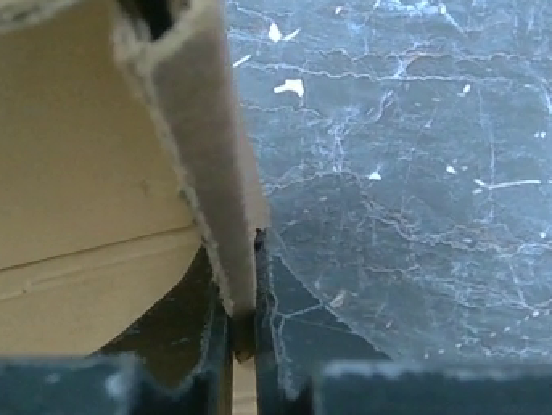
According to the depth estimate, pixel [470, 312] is 20.4 centimetres from the camera.
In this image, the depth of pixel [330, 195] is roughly 21.9 centimetres.
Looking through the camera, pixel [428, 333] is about 20.3 centimetres away.
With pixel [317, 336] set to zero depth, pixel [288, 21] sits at 15.7 centimetres.
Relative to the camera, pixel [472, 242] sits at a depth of 21.1 centimetres.
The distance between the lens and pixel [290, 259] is 21.3 centimetres.
